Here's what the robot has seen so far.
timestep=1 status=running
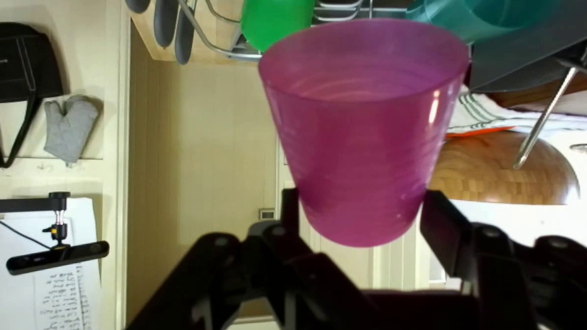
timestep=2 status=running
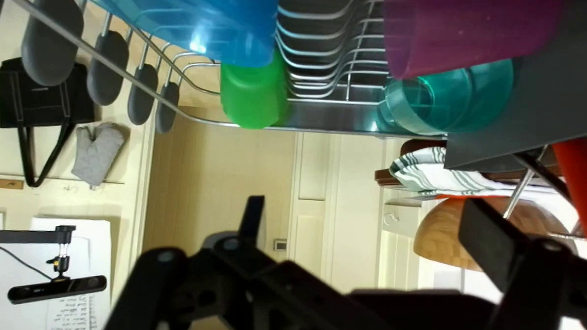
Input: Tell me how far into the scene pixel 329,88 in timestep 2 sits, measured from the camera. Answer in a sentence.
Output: From the lens, pixel 329,88 in timestep 2 is about 0.41 m away.
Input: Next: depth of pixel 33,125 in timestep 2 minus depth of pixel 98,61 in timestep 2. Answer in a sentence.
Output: The distance from the camera to pixel 33,125 in timestep 2 exceeds that to pixel 98,61 in timestep 2 by 1.68 m.
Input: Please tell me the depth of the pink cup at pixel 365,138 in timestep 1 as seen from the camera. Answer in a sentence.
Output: The pink cup at pixel 365,138 in timestep 1 has a depth from the camera of 0.11 m.
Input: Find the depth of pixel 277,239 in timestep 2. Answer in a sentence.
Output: Measured from the camera, pixel 277,239 in timestep 2 is 2.93 m away.
